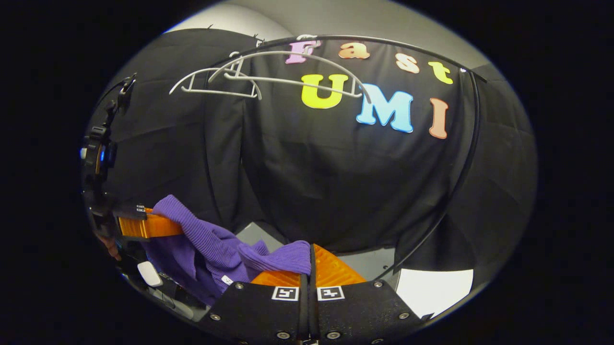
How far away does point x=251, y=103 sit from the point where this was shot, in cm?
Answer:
111.0
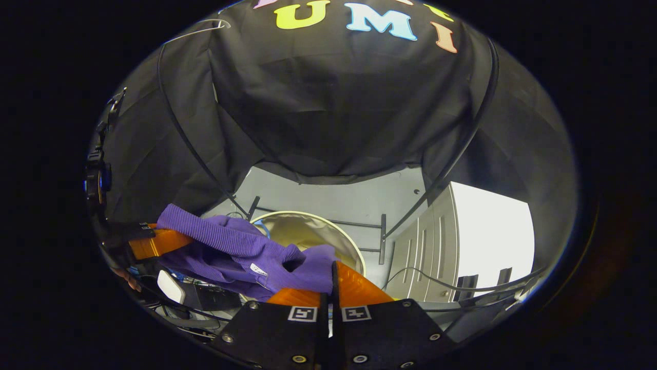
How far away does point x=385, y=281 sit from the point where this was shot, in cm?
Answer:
68.8
